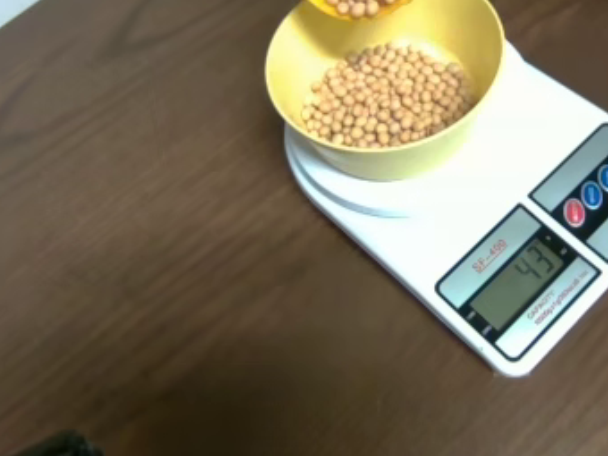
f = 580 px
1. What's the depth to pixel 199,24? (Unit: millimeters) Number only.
458
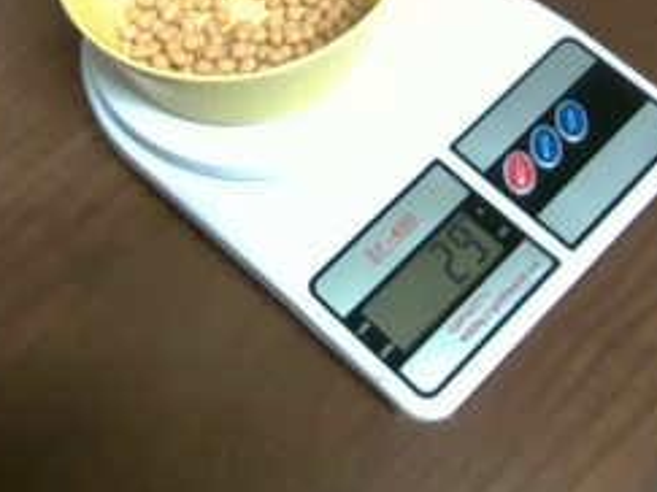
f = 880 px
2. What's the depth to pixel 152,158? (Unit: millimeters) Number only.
315
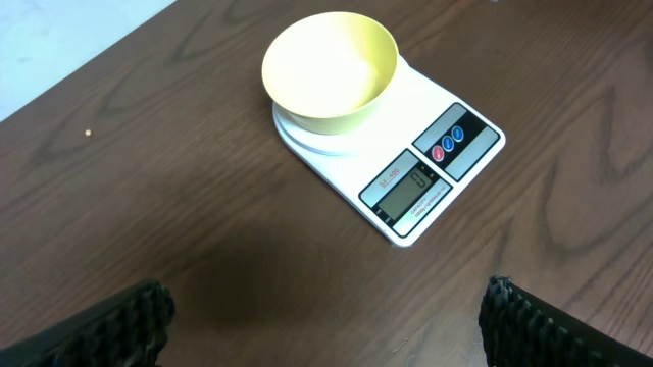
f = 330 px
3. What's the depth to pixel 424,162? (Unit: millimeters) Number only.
303
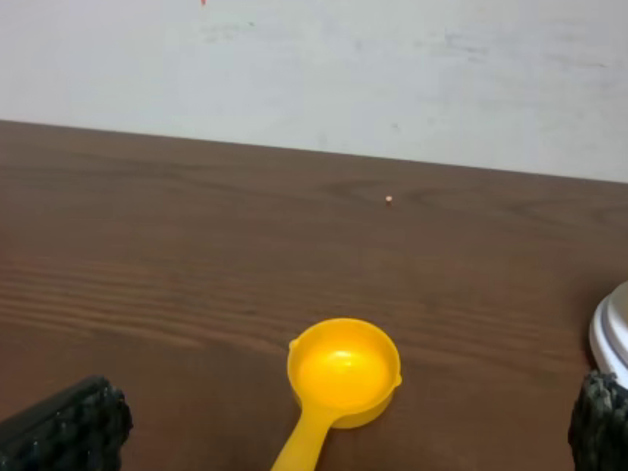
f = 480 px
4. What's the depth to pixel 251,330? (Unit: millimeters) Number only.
329
